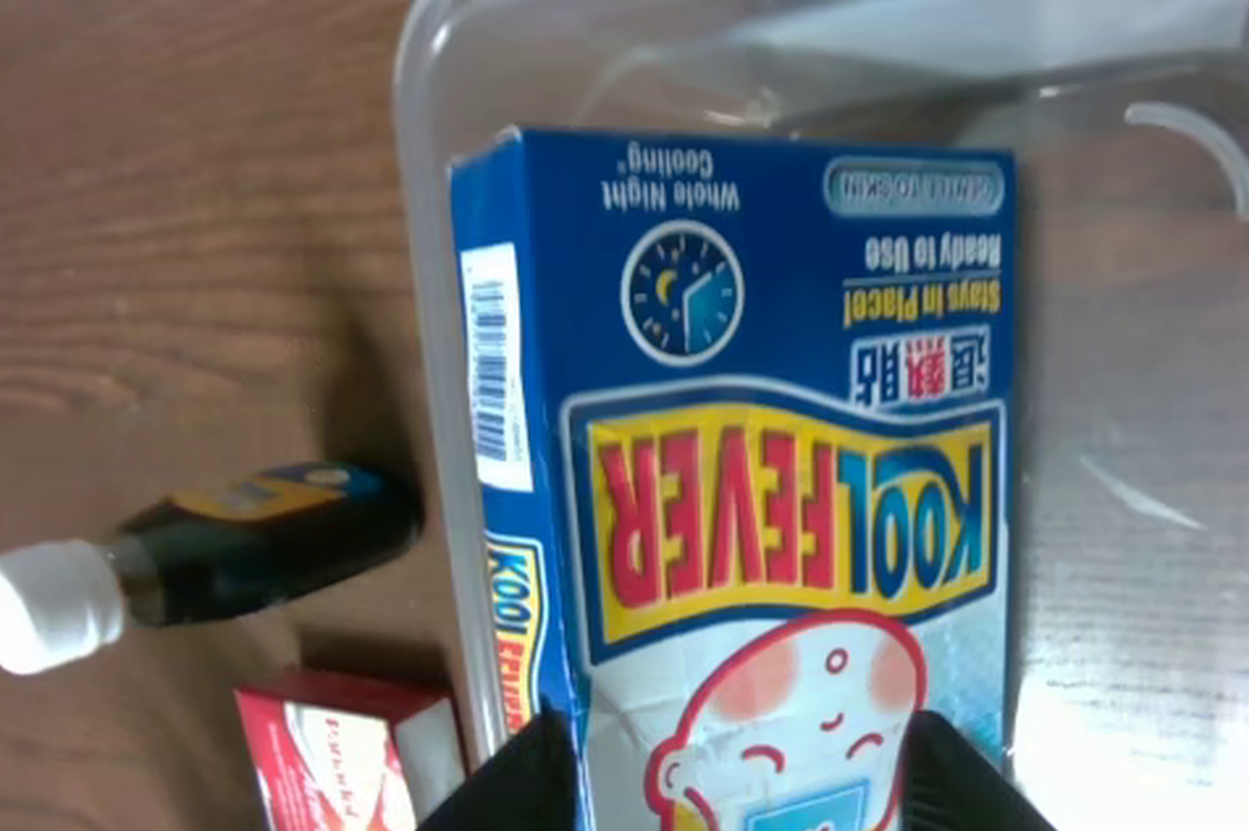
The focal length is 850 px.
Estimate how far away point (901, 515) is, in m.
0.147
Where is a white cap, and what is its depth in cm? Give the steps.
Location: (48, 612)
Opposite edges: (28, 549), (65, 660)
Size in the image = √((65 − 28)² + (660 − 549)²) = 117 px
True size ≈ 2.9 cm
Distance from the camera = focal length × true size ÷ size in the image = 850 × 2.9 ÷ 117 = 21.1 cm
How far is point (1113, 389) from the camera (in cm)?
17.9
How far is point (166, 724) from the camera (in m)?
0.407
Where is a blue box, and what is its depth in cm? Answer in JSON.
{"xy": [741, 302], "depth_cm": 11.9}
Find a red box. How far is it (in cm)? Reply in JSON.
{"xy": [352, 737], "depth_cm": 28.8}
